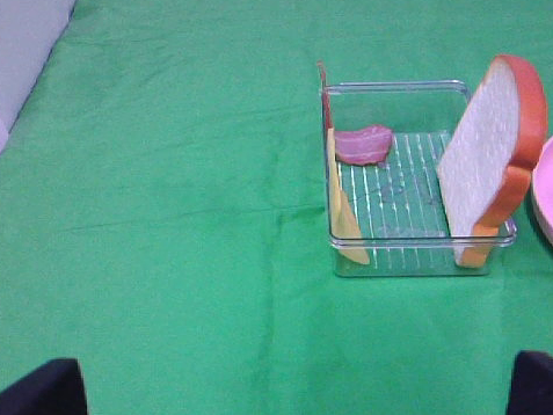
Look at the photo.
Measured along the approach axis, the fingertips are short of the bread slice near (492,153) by 0.290 m.
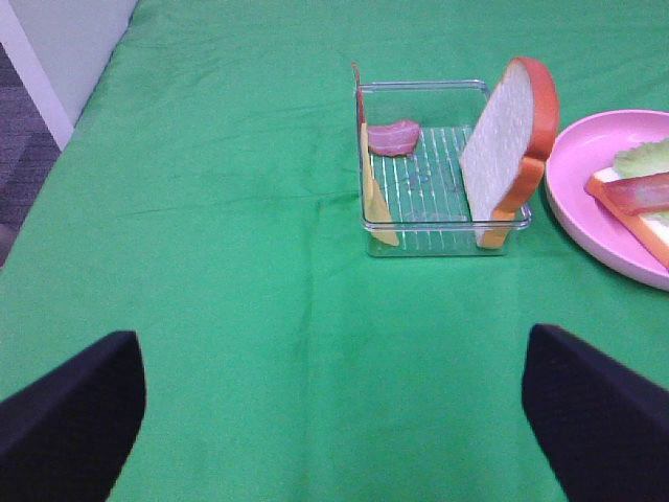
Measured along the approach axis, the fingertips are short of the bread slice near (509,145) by 0.290 m.
